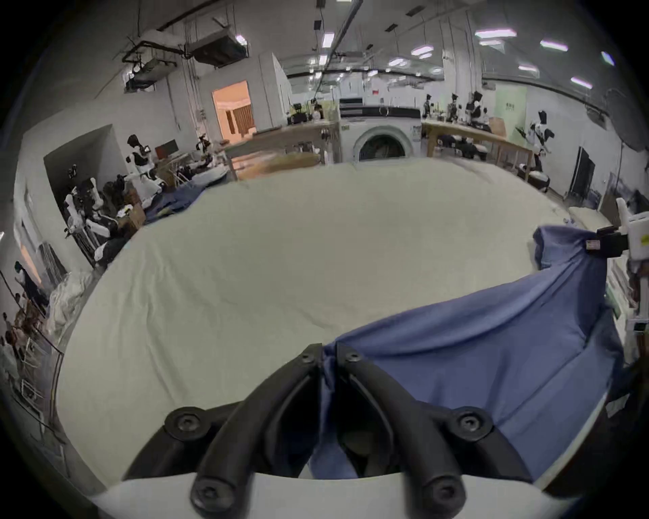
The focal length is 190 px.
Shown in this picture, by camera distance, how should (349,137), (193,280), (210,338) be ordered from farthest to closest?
(349,137) → (193,280) → (210,338)

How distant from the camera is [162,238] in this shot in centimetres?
47.2

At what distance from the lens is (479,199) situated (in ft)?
1.465

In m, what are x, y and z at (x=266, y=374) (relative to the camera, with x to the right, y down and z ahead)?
(-0.067, 0.132, 0.190)

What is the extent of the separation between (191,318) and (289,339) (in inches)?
6.82

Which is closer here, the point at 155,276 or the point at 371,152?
the point at 155,276

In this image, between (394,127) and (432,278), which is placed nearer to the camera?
(432,278)

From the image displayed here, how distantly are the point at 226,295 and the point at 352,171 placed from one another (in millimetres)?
622

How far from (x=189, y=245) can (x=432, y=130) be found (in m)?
1.543

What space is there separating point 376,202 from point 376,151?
0.958m

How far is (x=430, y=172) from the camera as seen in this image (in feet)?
2.045

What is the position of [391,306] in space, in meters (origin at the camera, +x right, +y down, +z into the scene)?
(0.088, 0.062, 0.243)

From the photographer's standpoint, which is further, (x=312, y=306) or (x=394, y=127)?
(x=394, y=127)

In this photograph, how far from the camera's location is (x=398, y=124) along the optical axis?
1004 mm

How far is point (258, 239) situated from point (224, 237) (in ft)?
0.329

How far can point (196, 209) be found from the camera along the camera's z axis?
596 millimetres

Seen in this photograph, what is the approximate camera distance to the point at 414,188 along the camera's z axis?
1.690 ft

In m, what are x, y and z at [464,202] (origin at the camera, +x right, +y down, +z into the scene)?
(0.395, -0.164, 0.437)

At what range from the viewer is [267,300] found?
0.271 meters

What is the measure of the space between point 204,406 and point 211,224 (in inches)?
18.15

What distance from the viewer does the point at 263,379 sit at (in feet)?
0.610

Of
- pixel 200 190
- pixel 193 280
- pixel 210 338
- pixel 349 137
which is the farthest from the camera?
pixel 349 137

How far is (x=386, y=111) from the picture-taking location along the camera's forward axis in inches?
37.31
